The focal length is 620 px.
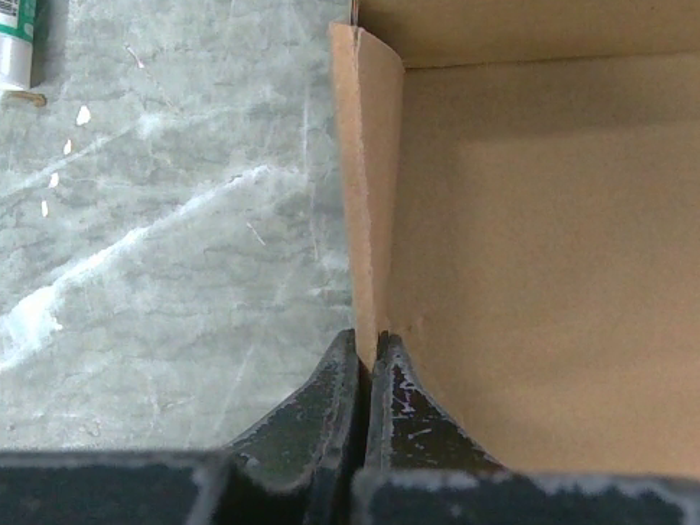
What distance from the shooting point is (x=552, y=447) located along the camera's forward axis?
195mm

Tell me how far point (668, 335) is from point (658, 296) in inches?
0.53

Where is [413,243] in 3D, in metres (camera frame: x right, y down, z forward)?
(0.020, -0.006, 0.187)

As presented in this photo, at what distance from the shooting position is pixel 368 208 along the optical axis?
129mm

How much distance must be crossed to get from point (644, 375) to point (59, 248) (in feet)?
0.61

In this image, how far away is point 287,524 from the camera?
0.04 m

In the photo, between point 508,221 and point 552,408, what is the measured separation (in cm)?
6.2

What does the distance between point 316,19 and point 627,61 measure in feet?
0.32

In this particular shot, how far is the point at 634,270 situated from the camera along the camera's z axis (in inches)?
7.56

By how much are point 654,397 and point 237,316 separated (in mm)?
137

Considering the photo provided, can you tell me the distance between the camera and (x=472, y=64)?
184 mm

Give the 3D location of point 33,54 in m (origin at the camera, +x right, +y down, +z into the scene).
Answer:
(-0.091, -0.061, 0.189)

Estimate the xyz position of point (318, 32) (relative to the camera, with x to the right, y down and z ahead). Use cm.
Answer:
(-0.9, -7.0, 19.1)

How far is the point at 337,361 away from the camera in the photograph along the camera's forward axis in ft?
0.39

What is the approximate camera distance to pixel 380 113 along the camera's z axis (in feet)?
0.48

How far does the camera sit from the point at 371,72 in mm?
136

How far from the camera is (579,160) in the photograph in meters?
0.19

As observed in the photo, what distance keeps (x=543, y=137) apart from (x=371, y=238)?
8.5cm
